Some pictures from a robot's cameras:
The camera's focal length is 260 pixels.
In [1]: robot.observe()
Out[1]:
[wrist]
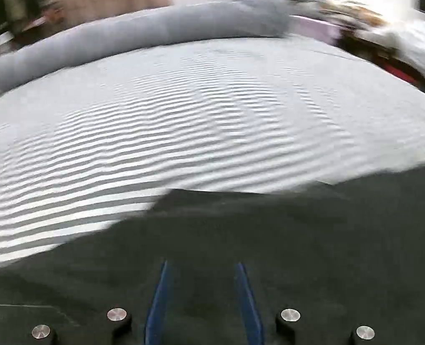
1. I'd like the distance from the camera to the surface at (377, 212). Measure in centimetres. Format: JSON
{"result_cm": 24.4}
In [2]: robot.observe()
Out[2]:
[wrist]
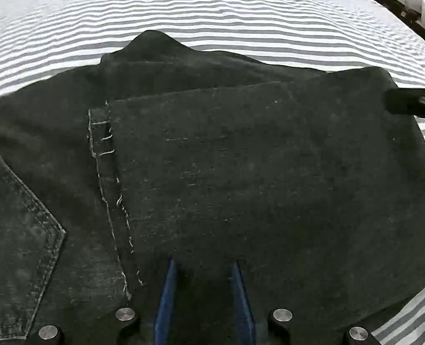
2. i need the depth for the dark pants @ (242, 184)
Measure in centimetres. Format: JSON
{"result_cm": 13.6}
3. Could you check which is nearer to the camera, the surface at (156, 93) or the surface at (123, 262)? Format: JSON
{"result": "surface at (123, 262)"}
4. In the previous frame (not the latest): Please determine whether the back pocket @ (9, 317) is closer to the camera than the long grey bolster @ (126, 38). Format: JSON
{"result": true}
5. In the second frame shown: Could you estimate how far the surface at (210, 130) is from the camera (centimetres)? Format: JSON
{"result_cm": 14.5}
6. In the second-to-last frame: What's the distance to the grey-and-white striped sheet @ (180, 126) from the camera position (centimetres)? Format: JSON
{"result_cm": 37.8}
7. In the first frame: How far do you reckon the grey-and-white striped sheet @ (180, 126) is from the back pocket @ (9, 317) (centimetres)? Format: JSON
{"result_cm": 32.9}
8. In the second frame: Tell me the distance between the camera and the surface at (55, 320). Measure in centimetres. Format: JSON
{"result_cm": 9.3}
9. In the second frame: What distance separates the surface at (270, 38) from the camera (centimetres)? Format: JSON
{"result_cm": 25.8}
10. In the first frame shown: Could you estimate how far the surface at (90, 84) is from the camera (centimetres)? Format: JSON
{"result_cm": 58.3}
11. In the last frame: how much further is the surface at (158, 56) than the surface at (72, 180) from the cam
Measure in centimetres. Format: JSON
{"result_cm": 4.9}
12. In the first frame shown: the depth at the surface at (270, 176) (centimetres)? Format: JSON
{"result_cm": 28.6}
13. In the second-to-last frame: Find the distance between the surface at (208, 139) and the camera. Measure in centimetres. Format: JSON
{"result_cm": 34.6}
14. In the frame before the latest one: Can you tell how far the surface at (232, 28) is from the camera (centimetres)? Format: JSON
{"result_cm": 97.7}
